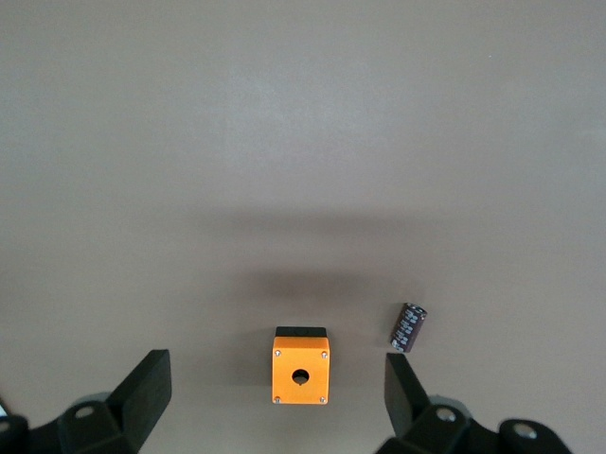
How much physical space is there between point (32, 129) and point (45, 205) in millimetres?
98

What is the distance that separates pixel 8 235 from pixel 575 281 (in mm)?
781

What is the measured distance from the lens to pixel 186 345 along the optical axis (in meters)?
0.520

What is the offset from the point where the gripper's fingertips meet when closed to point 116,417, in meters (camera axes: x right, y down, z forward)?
(-0.048, -0.001, -0.051)

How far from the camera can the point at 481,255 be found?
502 millimetres

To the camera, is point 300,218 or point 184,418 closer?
point 300,218

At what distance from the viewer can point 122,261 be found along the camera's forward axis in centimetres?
49.6

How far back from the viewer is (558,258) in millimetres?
504

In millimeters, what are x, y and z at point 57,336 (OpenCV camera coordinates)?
(-352, 153, 515)

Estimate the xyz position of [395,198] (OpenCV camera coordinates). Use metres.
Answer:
(0.119, -0.040, 0.485)

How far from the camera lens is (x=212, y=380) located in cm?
53.1

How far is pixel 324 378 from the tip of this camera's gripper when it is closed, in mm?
330

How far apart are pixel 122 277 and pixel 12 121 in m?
0.239

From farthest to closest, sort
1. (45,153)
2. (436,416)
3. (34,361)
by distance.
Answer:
(34,361) → (45,153) → (436,416)

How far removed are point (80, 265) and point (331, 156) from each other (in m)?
0.371

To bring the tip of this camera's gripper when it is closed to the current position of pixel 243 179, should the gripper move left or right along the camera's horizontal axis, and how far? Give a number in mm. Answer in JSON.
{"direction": "left", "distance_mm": 69}

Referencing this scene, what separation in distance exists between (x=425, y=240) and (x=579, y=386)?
0.333m

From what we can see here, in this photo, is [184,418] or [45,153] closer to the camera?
[45,153]

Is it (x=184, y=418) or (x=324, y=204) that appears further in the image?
(x=184, y=418)

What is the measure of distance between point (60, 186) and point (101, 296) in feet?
0.515

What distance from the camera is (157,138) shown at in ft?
1.529

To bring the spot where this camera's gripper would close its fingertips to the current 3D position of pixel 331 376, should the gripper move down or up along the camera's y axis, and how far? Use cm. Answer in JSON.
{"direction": "down", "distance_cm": 15.7}

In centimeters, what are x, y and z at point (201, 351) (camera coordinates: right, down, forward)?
(-14.9, 17.6, 52.2)

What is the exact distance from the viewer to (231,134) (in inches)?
18.37

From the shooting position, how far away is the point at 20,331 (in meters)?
0.513

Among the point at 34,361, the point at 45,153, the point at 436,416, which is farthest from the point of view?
the point at 34,361

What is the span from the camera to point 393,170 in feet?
1.569
